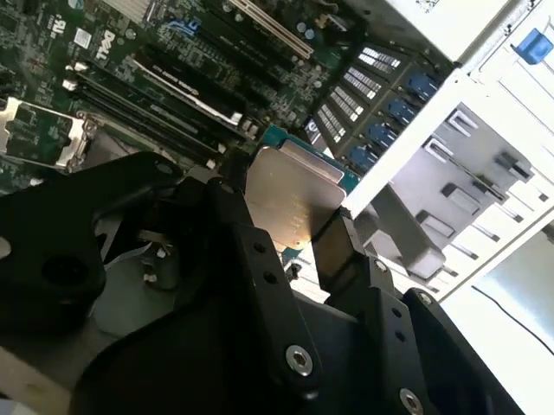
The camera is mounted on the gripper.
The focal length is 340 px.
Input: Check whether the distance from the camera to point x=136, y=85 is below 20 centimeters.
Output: no
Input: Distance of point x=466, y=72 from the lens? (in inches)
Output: around 7.5 inches
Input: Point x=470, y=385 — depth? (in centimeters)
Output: around 8.8 centimeters
